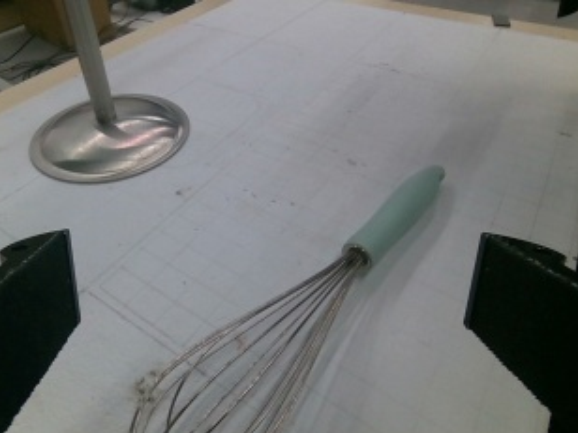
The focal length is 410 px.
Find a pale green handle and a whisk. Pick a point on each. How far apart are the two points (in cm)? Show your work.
Pale green handle: at (408, 201), depth: about 27.9 cm
Whisk: at (220, 398), depth: about 20.8 cm
Gap in the image plane: about 16.5 cm
Depth gap = 27.9 - 20.8 = 7.1 cm
Total distance = sqrt(gap in the image plane^2 + depth gap^2) = sqrt(16.5^2 + 7.1^2) = 18.0 cm
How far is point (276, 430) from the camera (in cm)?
19.6
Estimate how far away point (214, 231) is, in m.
0.292
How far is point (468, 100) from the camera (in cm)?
41.3
